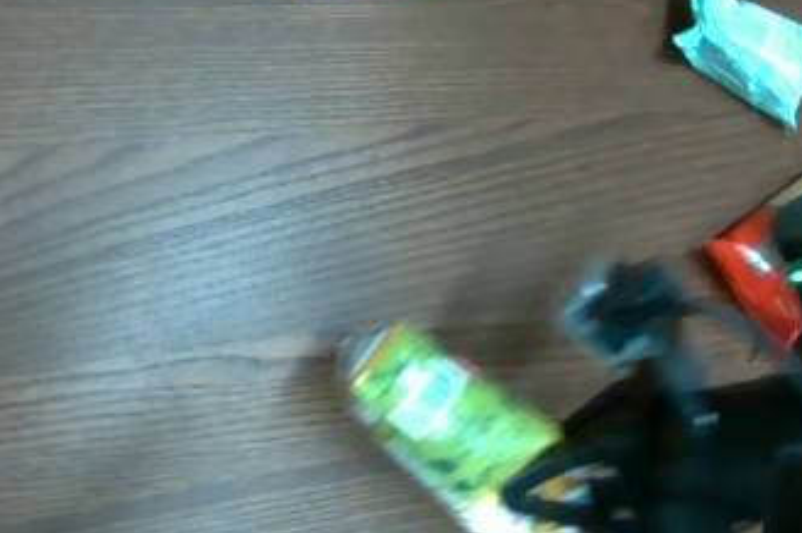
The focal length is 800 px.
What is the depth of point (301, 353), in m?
0.454
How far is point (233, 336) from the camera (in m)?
0.444
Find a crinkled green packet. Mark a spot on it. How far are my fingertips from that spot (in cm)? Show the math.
Where the fingertips would meet: pixel (326, 496), depth: about 9.5 cm
Crinkled green packet: pixel (746, 45), depth: about 56.8 cm
Ahead = object depth - fingertip depth = 56.8 - 9.5 = 47.3 cm
Right of the fingertips: about 29.8 cm
Down from the fingertips: about -15.6 cm
Distance = sqrt(ahead^2 + right^2 + down^2) = sqrt(47.3^2 + 29.8^2 + (-15.6)^2) = 58.0 cm
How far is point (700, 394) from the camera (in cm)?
34.7
